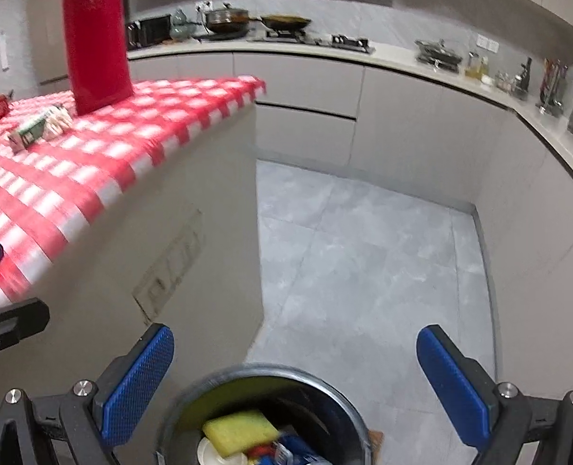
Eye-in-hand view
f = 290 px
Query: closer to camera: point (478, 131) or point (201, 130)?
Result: Point (201, 130)
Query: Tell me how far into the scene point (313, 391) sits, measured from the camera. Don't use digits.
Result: Thirty-one centimetres
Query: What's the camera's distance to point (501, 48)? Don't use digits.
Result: One hundred twenty-five centimetres
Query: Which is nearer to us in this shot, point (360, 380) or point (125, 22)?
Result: Point (360, 380)
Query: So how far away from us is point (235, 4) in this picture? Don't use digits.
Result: One hundred sixty-nine centimetres
